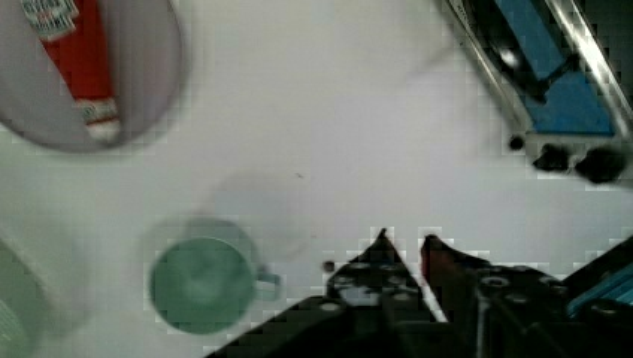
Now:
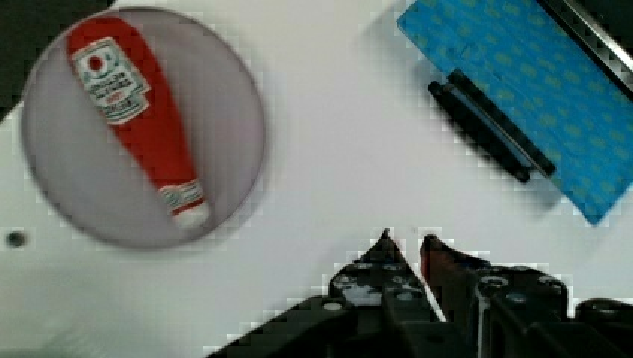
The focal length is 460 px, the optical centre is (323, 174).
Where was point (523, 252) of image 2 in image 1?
hidden
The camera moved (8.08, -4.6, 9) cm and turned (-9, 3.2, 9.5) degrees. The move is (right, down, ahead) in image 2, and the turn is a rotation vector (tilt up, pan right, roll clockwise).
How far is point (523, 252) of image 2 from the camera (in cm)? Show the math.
In image 1: hidden, so can't triangulate
Depth by eye ≈ 35.9 cm
